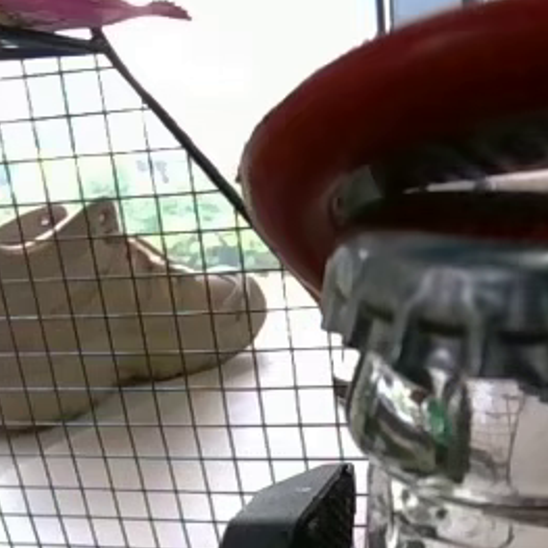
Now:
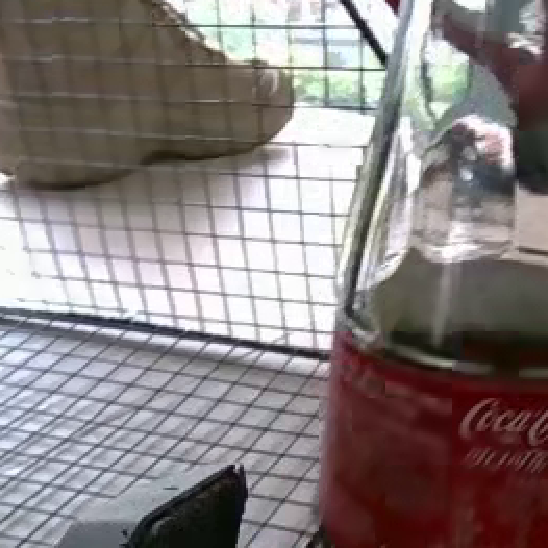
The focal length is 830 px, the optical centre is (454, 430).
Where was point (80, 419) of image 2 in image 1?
out of view
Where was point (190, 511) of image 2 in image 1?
on the gripper
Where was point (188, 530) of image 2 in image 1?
on the gripper
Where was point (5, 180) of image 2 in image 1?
out of view
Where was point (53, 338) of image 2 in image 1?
out of view
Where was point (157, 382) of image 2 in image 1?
out of view
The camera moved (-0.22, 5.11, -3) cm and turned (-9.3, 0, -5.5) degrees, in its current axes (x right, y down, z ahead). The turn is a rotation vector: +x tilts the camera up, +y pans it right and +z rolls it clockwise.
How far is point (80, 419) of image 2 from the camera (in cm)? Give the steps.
Same point in image 1: out of view, so can't triangulate
Depth ≈ 29.2 cm
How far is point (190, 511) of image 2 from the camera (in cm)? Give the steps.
Same point in image 1: it moves with the camera, so can't triangulate
Depth ≈ 8.9 cm
